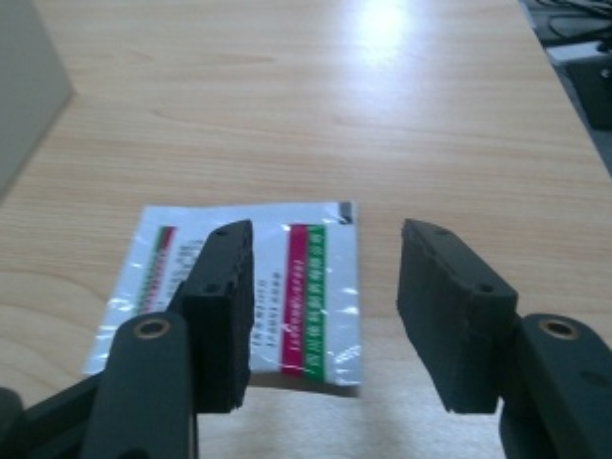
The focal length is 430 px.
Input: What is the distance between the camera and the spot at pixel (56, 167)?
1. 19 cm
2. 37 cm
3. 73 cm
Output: 1
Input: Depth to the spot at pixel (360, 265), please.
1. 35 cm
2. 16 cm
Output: 2
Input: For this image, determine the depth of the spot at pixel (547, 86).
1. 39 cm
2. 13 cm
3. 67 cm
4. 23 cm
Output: 4
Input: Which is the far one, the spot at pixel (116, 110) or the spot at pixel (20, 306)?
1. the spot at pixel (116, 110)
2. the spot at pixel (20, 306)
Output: 1
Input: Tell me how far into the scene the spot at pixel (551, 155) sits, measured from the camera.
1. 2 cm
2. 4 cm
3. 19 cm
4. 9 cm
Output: 3
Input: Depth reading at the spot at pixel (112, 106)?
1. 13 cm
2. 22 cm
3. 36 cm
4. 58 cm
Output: 2
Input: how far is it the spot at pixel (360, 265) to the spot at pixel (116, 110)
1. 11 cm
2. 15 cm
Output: 2
